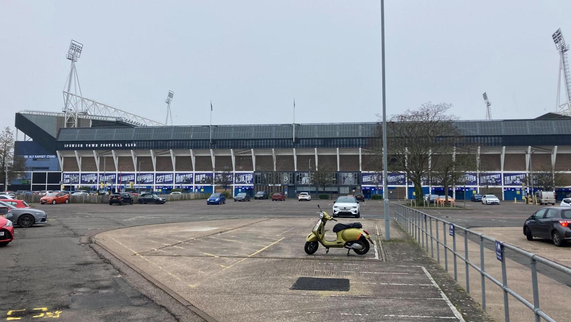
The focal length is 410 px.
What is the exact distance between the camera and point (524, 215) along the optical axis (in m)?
33.5

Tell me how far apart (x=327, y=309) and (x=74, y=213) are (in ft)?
103

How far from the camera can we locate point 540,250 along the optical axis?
1349 centimetres

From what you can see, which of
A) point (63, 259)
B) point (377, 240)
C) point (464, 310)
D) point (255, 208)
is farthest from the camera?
point (255, 208)

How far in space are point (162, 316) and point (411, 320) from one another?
156 inches

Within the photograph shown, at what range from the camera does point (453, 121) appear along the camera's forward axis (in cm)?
5280

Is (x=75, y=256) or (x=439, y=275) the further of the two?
(x=75, y=256)

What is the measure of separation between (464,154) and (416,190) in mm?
8175

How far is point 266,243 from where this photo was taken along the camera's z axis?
15.0 metres

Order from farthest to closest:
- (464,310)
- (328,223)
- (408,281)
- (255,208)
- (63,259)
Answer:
(255,208)
(328,223)
(63,259)
(408,281)
(464,310)

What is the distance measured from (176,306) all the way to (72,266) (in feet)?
16.8

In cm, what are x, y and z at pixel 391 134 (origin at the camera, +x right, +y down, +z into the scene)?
(1318, -332, 5076)

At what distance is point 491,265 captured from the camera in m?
6.73

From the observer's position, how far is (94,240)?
15737 mm

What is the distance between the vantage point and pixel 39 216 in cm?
2130

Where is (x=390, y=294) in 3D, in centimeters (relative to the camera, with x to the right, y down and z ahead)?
(205, 261, 795)

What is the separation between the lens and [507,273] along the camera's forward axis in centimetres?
594

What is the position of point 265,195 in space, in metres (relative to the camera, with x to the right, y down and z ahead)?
(-3.96, 6.77, 79.28)

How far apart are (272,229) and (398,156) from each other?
1302 inches

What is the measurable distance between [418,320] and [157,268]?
6.78m

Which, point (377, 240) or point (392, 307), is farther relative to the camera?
point (377, 240)

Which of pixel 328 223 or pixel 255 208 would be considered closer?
pixel 328 223

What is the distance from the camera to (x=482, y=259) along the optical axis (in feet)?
23.0
